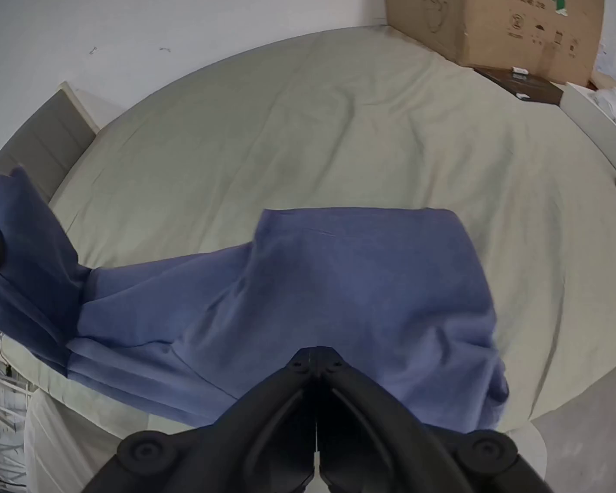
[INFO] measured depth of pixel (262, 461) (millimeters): 46
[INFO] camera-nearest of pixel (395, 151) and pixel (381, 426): pixel (381, 426)
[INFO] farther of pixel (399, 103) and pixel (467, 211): pixel (399, 103)
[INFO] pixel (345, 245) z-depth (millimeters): 168
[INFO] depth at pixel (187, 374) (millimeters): 165
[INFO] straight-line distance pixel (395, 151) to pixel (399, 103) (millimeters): 121
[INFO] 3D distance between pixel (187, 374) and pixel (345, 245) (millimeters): 160
